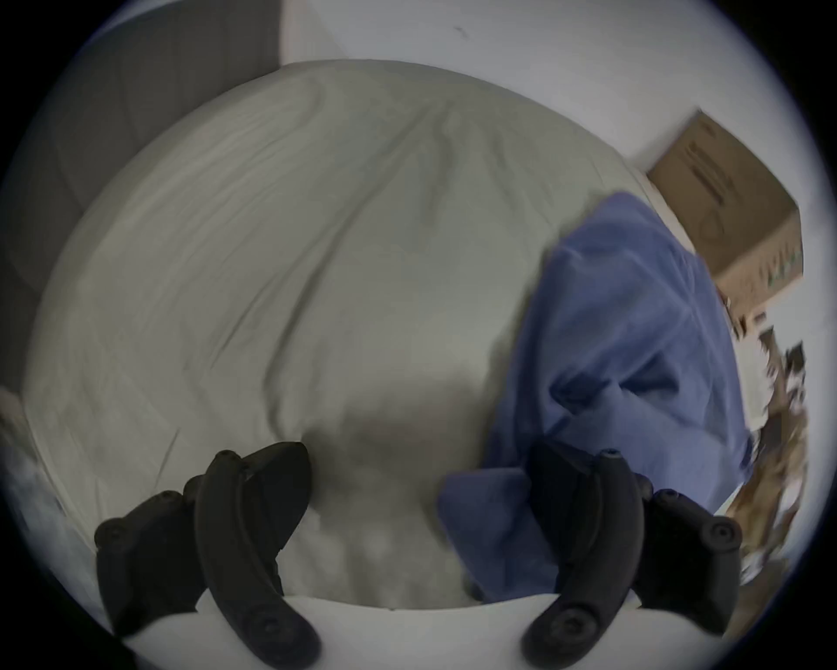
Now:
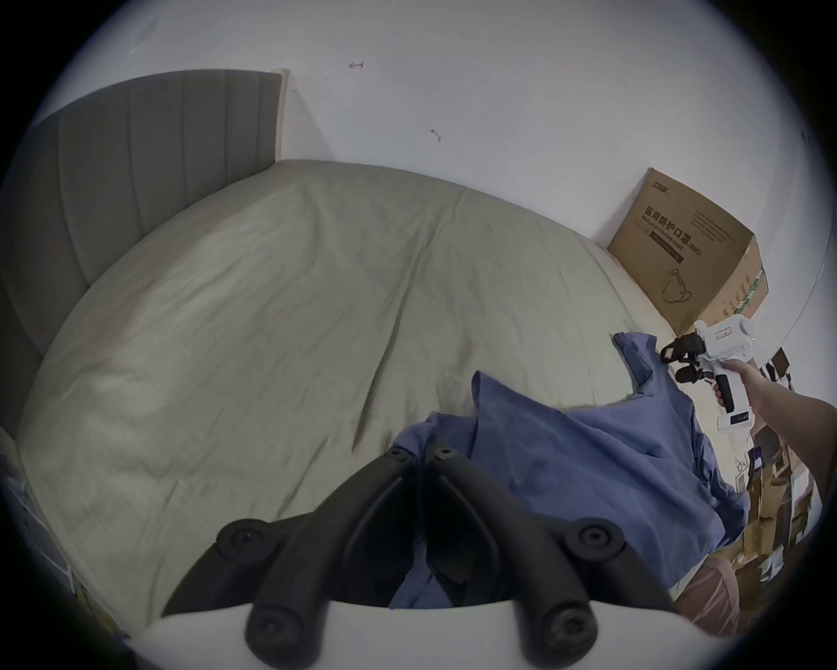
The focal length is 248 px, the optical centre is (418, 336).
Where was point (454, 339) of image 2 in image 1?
[467, 173]
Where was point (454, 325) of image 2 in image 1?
[468, 163]
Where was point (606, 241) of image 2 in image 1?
[646, 165]
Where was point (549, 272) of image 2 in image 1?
[584, 160]
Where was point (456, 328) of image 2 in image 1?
[471, 165]
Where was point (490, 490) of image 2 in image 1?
on the gripper
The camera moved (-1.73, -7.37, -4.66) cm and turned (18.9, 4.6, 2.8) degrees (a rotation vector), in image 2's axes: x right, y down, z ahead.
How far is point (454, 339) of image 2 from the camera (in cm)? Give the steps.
In image 1: (467, 173)
Lens distortion: too large to triangulate
Estimated depth ≈ 25.3 cm
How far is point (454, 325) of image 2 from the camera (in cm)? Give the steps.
In image 1: (468, 163)
Lens distortion: too large to triangulate
Estimated depth ≈ 26.8 cm
